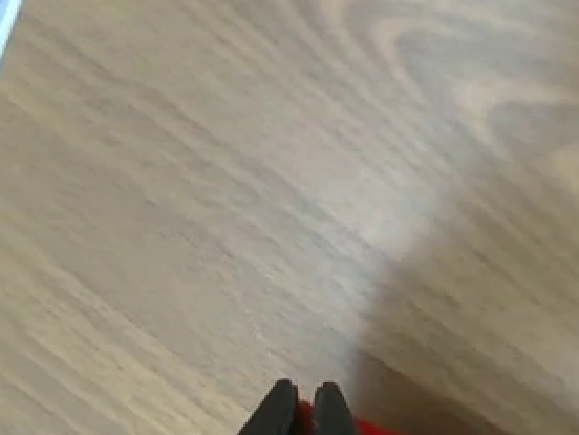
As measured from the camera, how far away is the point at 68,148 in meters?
0.190

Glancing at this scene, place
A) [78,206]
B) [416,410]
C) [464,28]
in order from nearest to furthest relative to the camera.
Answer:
1. [464,28]
2. [416,410]
3. [78,206]

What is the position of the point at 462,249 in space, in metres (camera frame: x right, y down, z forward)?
(0.034, 0.006, 0.160)

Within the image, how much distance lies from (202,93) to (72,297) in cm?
6.2

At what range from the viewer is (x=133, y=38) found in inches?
6.97

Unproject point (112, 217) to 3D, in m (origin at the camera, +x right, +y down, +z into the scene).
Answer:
(-0.040, 0.000, 0.190)

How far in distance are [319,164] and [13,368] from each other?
10.2cm

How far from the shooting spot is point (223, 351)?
0.613 feet

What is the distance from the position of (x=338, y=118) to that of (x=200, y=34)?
3.3 centimetres

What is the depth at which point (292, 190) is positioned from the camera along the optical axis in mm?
171

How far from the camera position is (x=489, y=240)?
0.157 metres

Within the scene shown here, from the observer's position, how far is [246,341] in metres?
0.184

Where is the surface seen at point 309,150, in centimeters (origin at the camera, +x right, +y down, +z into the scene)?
(0.4, -1.3, 16.8)

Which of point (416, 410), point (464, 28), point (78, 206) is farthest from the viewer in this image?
point (78, 206)

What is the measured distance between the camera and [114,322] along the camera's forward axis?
19.7cm

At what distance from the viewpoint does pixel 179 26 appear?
172 mm

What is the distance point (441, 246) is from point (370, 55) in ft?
0.129

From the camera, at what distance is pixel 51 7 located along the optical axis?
18.3 cm

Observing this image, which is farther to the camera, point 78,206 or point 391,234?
point 78,206

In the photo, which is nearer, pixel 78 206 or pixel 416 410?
pixel 416 410

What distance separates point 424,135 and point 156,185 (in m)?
0.061

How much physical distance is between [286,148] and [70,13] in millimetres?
55
